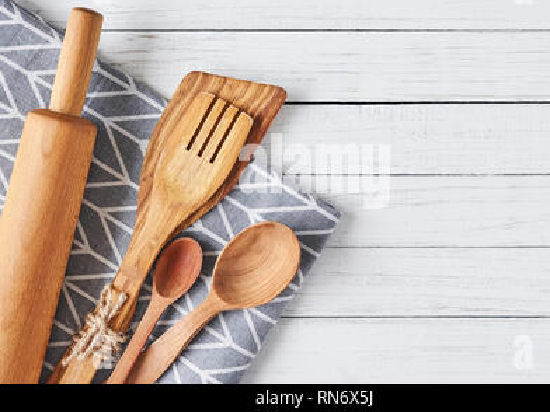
1. From this photo, how wide is the wooden rolling pin handle seen at [76, 62]? Answer in centimetres. Format: JSON
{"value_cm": 2.7}
2. From this photo, how wide is the wooden spatula seen at [173, 196]? Answer in centimetres. Format: JSON
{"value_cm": 5.1}
3. Find the depth of the wooden spatula seen at [173, 196]. Answer in centimetres. Format: JSON
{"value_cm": 74.2}
4. Okay, and how long is the wooden rolling pin handle seen at [76, 62]? Answer in centimetres. Format: JSON
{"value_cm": 8.3}
